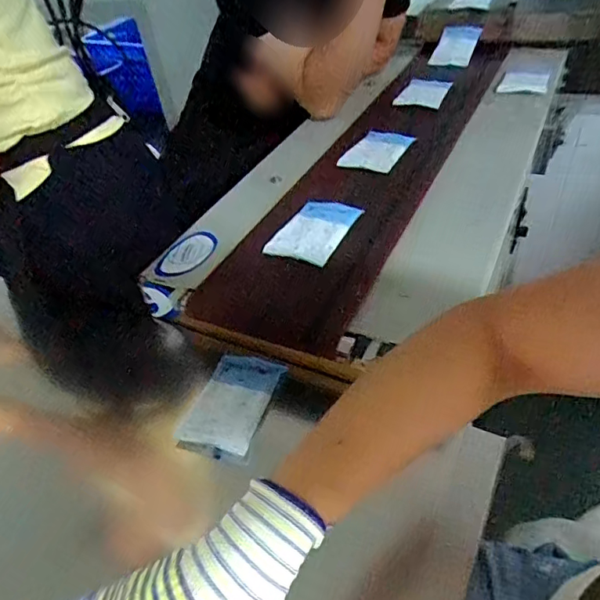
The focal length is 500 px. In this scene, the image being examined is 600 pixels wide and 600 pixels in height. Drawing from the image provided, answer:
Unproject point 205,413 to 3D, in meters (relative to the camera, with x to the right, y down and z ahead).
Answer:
(-0.104, 0.125, 0.551)

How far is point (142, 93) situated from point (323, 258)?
132.7cm

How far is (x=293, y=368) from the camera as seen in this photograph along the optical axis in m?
0.627

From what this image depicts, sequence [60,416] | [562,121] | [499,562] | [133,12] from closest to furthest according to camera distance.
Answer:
1. [499,562]
2. [60,416]
3. [562,121]
4. [133,12]

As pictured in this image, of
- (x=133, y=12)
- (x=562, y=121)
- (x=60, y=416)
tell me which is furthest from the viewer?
(x=133, y=12)

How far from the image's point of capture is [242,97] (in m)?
1.095

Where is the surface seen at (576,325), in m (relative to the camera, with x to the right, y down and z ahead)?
(0.160, 0.015, 0.289)

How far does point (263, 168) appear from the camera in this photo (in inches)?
43.97

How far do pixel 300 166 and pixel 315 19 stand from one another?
0.339m

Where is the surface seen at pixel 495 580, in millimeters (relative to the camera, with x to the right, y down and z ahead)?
(185, 265, 474)

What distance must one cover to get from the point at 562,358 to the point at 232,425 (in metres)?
0.350

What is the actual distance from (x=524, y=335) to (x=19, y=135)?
529 millimetres

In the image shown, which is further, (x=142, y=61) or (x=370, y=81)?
(x=142, y=61)

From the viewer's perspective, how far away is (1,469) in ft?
3.050

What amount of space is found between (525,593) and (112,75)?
1709 mm

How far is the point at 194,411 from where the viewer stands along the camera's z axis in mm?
550

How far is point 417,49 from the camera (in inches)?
39.51

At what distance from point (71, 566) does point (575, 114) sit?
1551 mm

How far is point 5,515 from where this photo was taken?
95.2 cm

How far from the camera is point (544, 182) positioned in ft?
4.207

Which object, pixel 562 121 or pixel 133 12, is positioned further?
pixel 133 12

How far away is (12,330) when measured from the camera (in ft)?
2.853
